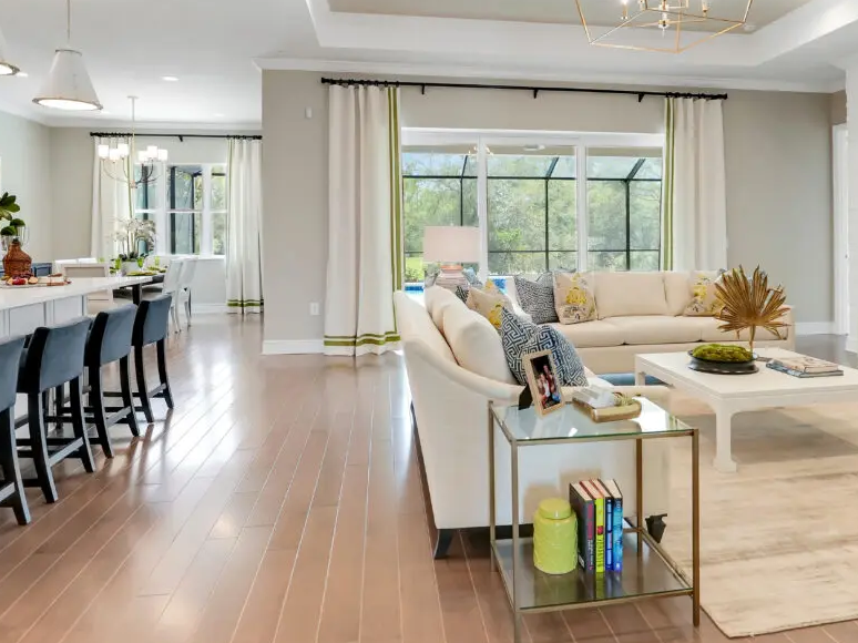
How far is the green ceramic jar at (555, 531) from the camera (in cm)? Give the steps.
Edge pixels: (555, 497), (555, 574)
Physical size ≈ 22.7 cm
Apparent size = 574 − 497 = 77 px
Focal length ≈ 710 px
Depth = focal length × physical size / apparent size = 710 × 22.7 / 77 = 209.3 cm
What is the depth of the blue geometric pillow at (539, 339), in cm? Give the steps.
Edge pixels: (501, 308), (587, 383)
Physical size ≈ 41.4 cm
Apparent size = √((587 − 501)² + (383 − 308)²) = 114 px
Depth = focal length × physical size / apparent size = 710 × 41.4 / 114 = 257.8 cm
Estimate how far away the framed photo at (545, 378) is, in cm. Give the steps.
Edge pixels: (536, 351), (549, 412)
Physical size ≈ 20.1 cm
Apparent size = √((549 − 536)² + (412 − 351)²) = 62 px
Depth = focal length × physical size / apparent size = 710 × 20.1 / 62 = 230.2 cm
